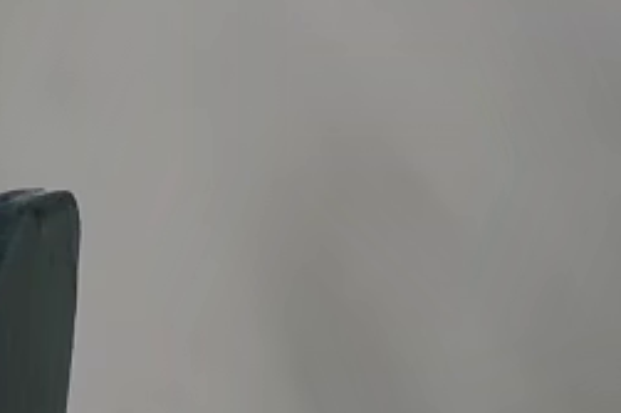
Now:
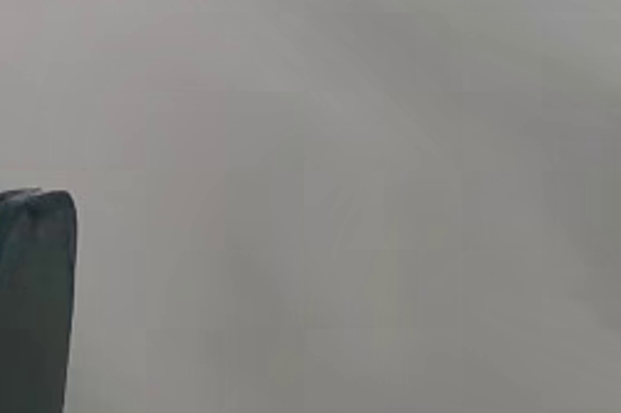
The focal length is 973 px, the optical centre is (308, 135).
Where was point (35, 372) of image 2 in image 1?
on the gripper
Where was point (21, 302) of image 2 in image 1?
on the gripper
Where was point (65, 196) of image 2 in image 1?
on the gripper
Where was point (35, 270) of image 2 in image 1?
on the gripper
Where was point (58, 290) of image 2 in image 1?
on the gripper
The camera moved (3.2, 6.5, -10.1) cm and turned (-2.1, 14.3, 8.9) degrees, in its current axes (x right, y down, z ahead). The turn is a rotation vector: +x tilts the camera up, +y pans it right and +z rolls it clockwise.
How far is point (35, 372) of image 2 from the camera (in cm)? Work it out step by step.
Match in image 1: it moves with the camera, so can't triangulate
Estimated depth ≈ 8.3 cm
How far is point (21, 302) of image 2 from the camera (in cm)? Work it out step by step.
Match in image 1: it moves with the camera, so can't triangulate
Estimated depth ≈ 8.0 cm
